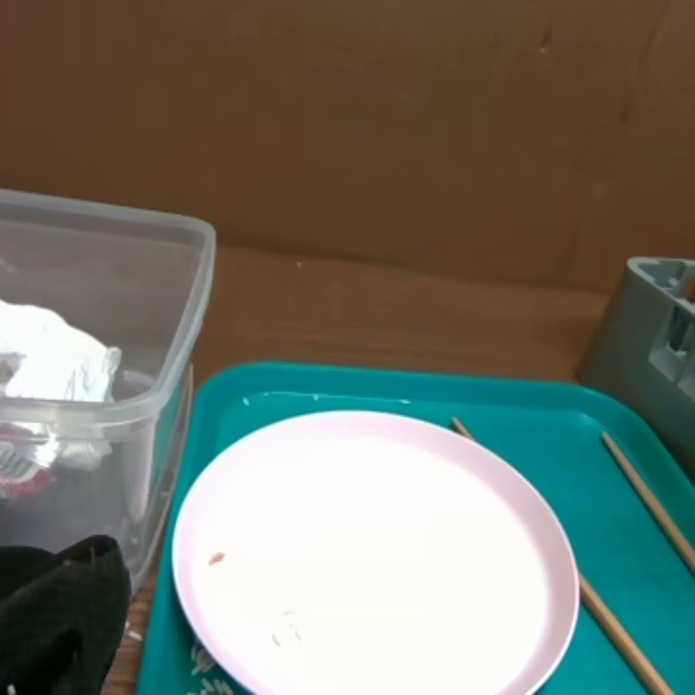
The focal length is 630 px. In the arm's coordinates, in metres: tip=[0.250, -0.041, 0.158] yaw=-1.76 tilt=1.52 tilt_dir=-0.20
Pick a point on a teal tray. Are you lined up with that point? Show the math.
Teal tray: at (537, 421)
Where the gripper would land if it went straight down: below the picture
Error right in the picture ≈ 0.115 m
Error up in the picture ≈ 0.294 m
Picture right, in the arm's axes = (cos(yaw), sin(yaw)) = (cos(-1.76), sin(-1.76)) = (-0.188, -0.982)
Picture up, in the arm's axes = (-sin(yaw), cos(yaw)) = (0.982, -0.188)
Move = error right × picture right + error up × picture up = 0.115 × (-0.188, -0.982) + 0.294 × (0.982, -0.188) = (0.267, -0.168) m
New position = tip + move = (0.250, -0.041) + (0.267, -0.168) = (0.517, -0.209) m
Distance to move = √(0.267² + (-0.168)²) = 0.315 m
Lined up (within 0.02 m)? 0.315 ≥ 0.02, so no
